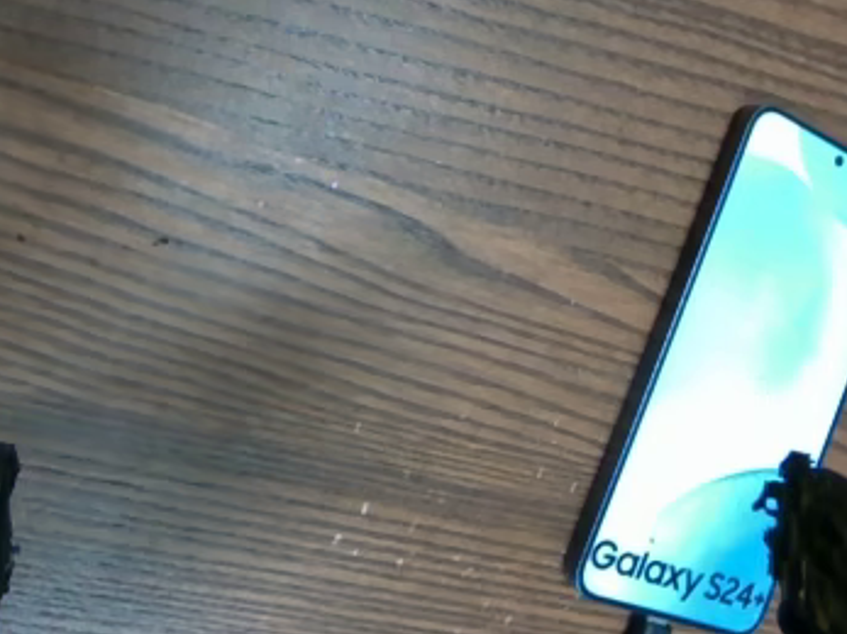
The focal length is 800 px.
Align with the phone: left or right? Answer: right
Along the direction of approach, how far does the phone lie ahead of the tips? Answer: 128 millimetres
